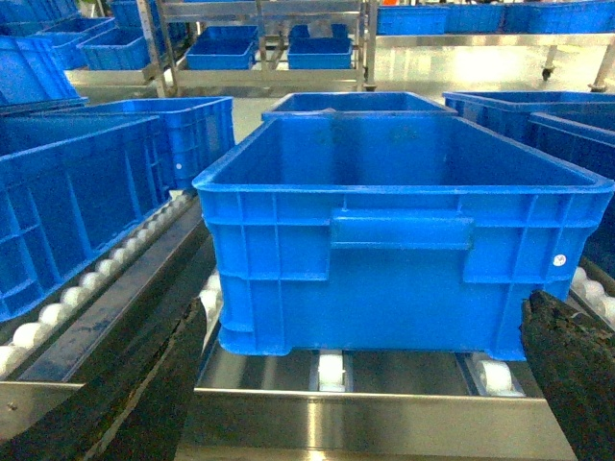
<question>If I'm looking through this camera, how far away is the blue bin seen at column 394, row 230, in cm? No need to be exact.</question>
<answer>The camera is separated from the blue bin seen at column 394, row 230 by 27 centimetres.</answer>
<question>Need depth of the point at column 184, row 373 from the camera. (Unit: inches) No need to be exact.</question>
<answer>In camera coordinates, the point at column 184, row 373 has a depth of 3 inches.</answer>
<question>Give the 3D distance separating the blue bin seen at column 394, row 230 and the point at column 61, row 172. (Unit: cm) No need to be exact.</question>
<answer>The real-world distance between the blue bin seen at column 394, row 230 and the point at column 61, row 172 is approximately 42 centimetres.</answer>
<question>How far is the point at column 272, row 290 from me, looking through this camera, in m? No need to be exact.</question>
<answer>From the lens, the point at column 272, row 290 is about 0.32 metres away.</answer>
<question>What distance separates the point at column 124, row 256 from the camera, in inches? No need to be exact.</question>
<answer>The z-distance from the camera to the point at column 124, row 256 is 22 inches.</answer>
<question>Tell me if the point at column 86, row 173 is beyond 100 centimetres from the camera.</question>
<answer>No</answer>
